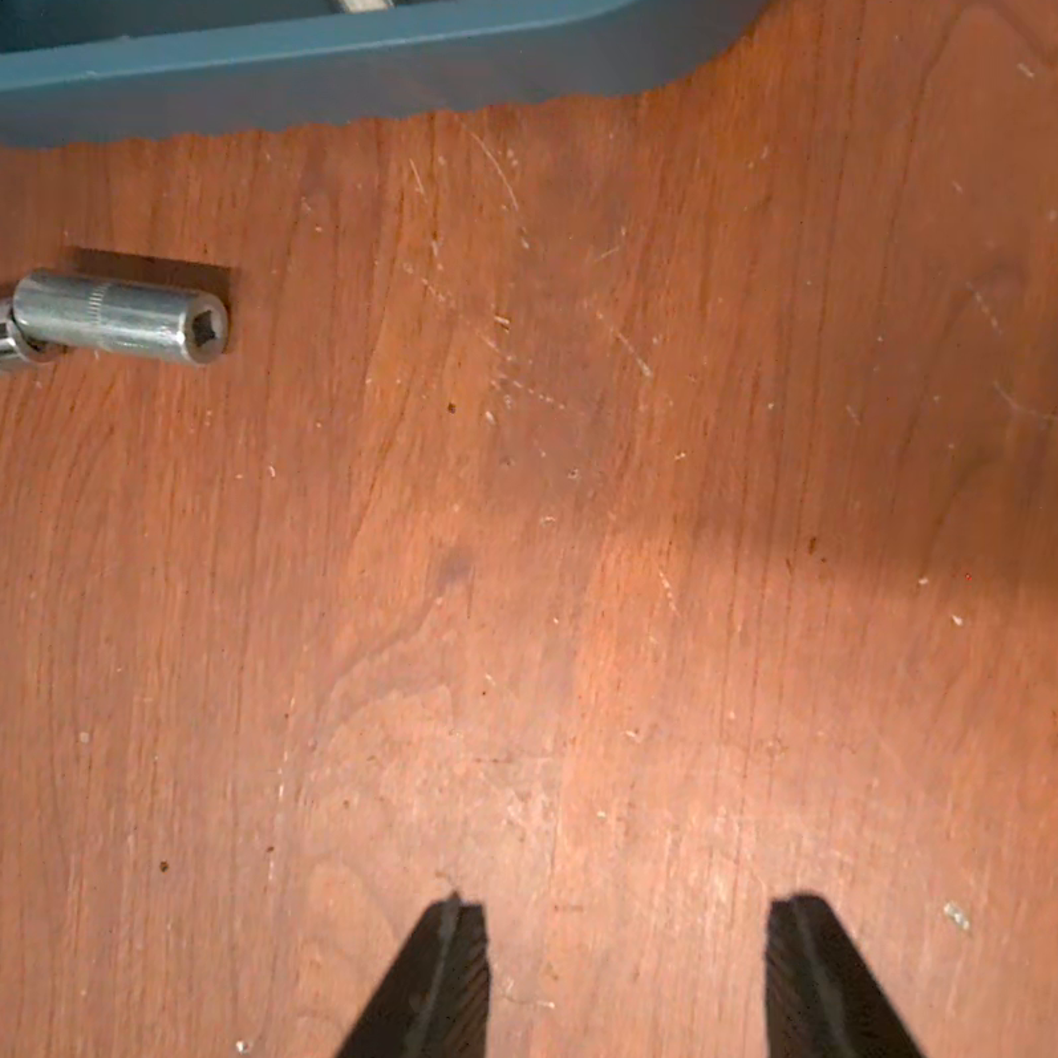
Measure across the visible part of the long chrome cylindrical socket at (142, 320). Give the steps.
Physical size ~ 5.1 cm
Opposite edges: (11, 302), (228, 332)
Size in pixels = sqrt((228 - 11)**2 + (332 - 302)**2) = 219 px
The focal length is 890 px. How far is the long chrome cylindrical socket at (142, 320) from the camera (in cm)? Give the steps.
Distance from the camera = focal length * physical size / size in pixels = 890 * 5.1 / 219 = 20.7 cm
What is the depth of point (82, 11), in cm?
22.2
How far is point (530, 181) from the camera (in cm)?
20.1
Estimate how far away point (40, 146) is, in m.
0.226
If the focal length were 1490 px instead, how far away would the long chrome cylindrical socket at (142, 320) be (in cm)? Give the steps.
Distance from the camera = focal length * physical size / size in pixels = 1490 * 5.1 / 219 = 34.7 cm
